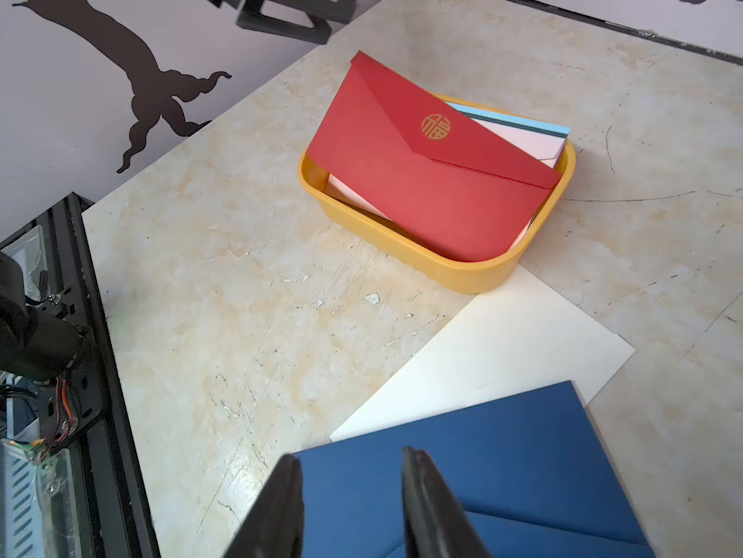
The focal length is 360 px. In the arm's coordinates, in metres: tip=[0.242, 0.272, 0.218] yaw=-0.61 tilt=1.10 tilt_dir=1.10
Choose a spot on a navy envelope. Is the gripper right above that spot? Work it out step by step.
Navy envelope: at (518, 454)
Spot straight below the gripper: (425, 516)
Error right in the picture ≈ 0.070 m
Error up in the picture ≈ 0.034 m
Picture right, in the arm's axes = (cos(yaw), sin(yaw)) = (cos(-0.61), sin(-0.61)) = (0.820, -0.573)
Picture up, in the arm's axes = (-sin(yaw), cos(yaw)) = (0.573, 0.820)
Move = error right × picture right + error up × picture up = 0.070 × (0.820, -0.573) + 0.034 × (0.573, 0.820) = (0.077, -0.012) m
Goal = tip + move = (0.242, 0.272) + (0.077, -0.012) = (0.319, 0.260) m
Distance to move = √(0.077² + (-0.012)²) = 0.078 m
Lined up (within 0.02 m)? 0.078 ≥ 0.02, so no
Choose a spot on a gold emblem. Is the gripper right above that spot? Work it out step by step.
Gold emblem: at (436, 123)
Spot straight below the gripper: (425, 516)
Error right in the picture ≈ 0.050 m
Error up in the picture ≈ 0.283 m
Picture right, in the arm's axes = (cos(yaw), sin(yaw)) = (cos(-0.61), sin(-0.61)) = (0.820, -0.573)
Picture up, in the arm's axes = (-sin(yaw), cos(yaw)) = (0.573, 0.820)
Move = error right × picture right + error up × picture up = 0.050 × (0.820, -0.573) + 0.283 × (0.573, 0.820) = (0.203, 0.203) m
Goal = tip + move = (0.242, 0.272) + (0.203, 0.203) = (0.445, 0.475) m
Distance to move = √(0.203² + 0.203²) = 0.287 m
Lined up (within 0.02 m)? 0.287 ≥ 0.02, so no
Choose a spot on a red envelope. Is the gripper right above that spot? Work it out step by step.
Red envelope: at (457, 185)
Spot straight below the gripper: (425, 516)
Error right in the picture ≈ 0.060 m
Error up in the picture ≈ 0.231 m
Picture right, in the arm's axes = (cos(yaw), sin(yaw)) = (cos(-0.61), sin(-0.61)) = (0.820, -0.573)
Picture up, in the arm's axes = (-sin(yaw), cos(yaw)) = (0.573, 0.820)
Move = error right × picture right + error up × picture up = 0.060 × (0.820, -0.573) + 0.231 × (0.573, 0.820) = (0.182, 0.155) m
Goal = tip + move = (0.242, 0.272) + (0.182, 0.155) = (0.424, 0.427) m
Distance to move = √(0.182² + 0.155²) = 0.239 m
Lined up (within 0.02 m)? 0.239 ≥ 0.02, so no
